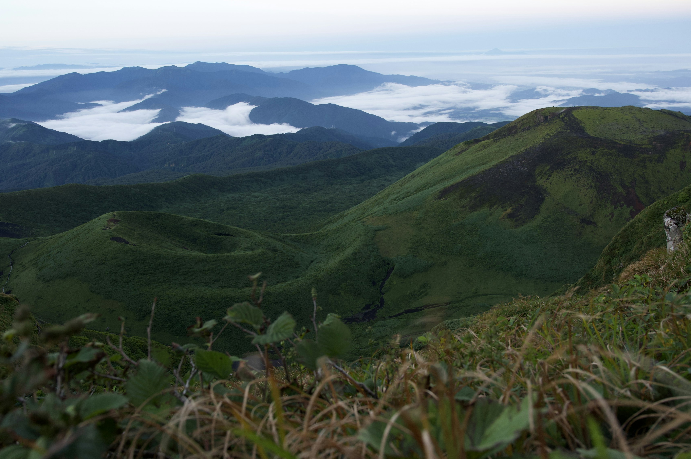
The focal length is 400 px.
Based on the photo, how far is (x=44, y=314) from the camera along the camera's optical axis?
51371mm

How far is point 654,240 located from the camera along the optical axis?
2900 cm

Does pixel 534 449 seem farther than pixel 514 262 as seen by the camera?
No

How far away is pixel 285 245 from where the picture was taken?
76879mm

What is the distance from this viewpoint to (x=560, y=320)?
4.78m

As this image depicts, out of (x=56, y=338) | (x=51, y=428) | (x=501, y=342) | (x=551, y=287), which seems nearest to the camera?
(x=51, y=428)

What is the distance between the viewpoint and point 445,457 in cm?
179

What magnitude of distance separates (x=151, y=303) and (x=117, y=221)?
27079mm

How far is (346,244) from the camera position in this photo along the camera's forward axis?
74612 mm

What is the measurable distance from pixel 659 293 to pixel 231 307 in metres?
5.33

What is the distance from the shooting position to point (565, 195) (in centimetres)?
7207

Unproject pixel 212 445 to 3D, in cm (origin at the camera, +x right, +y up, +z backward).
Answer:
(-69, -112, -206)

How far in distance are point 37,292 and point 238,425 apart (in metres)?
70.5

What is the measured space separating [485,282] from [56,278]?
6431 cm

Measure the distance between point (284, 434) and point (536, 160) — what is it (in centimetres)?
8733

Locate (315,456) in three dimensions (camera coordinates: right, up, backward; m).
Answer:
(-0.13, -1.00, -1.77)

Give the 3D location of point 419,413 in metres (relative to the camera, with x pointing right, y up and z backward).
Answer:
(0.38, -0.97, -2.13)

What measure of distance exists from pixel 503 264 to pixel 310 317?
32.8m

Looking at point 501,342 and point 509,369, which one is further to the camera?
point 501,342

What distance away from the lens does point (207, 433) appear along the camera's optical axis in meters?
2.30

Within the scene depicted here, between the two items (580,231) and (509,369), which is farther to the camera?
(580,231)

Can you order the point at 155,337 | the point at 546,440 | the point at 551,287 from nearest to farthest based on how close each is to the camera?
the point at 546,440
the point at 155,337
the point at 551,287

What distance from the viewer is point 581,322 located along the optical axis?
453 cm
